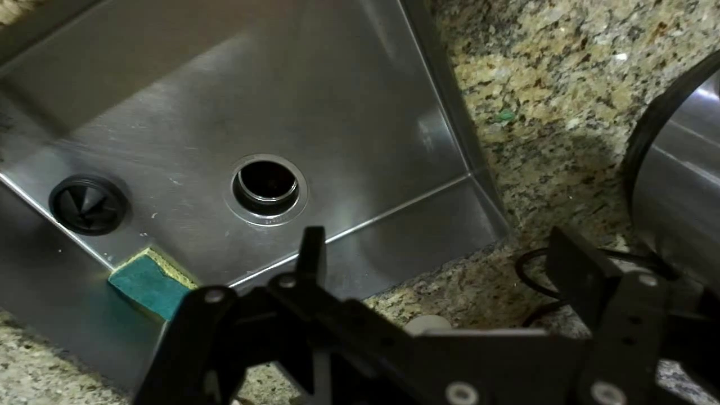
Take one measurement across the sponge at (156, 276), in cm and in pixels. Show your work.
Real size ≈ 8.0 cm
Endpoints: (136, 302), (168, 262)
Size in the image = √((168 − 136)² + (302 − 262)²) = 51 px
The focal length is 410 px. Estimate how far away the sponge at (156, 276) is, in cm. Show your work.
Depth = focal length × real size / size in the image = 410 × 8.0 / 51 = 64.3 cm
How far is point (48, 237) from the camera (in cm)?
55.1
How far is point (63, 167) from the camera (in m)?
0.53
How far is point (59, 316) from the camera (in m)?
0.50
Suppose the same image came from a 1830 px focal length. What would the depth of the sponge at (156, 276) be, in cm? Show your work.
Depth = focal length × real size / size in the image = 1830 × 8.0 / 51 = 287.1 cm
